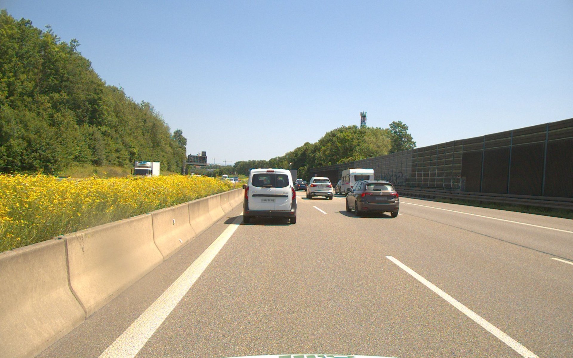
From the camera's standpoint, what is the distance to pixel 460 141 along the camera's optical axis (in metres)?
40.7

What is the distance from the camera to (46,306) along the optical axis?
14.6 ft

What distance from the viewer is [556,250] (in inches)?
428

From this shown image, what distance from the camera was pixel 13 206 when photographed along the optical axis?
4.92 m

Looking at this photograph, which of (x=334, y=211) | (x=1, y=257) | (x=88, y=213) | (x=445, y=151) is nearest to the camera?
(x=1, y=257)

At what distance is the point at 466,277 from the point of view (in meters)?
7.70

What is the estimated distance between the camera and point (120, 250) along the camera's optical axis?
668cm

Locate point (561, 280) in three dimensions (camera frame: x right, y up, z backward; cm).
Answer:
(428, -157, -765)

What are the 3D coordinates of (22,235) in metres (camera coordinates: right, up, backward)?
(-2.73, -0.58, -4.91)

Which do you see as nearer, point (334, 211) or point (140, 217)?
point (140, 217)

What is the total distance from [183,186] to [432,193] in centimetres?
3255

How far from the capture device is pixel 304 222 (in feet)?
55.6

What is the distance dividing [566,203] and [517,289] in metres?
19.5

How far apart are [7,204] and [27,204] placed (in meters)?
0.38

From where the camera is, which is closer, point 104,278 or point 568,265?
point 104,278

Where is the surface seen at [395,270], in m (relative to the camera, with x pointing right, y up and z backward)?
(1.78, -1.54, -8.24)

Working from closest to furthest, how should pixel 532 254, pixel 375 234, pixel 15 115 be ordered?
pixel 532 254, pixel 375 234, pixel 15 115

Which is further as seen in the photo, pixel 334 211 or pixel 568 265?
pixel 334 211

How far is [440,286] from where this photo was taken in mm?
7046

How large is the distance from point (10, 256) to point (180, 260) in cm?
481

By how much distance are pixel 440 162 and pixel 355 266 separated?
1523 inches

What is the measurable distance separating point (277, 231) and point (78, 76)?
2789 inches

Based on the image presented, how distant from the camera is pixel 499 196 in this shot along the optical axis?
30424mm
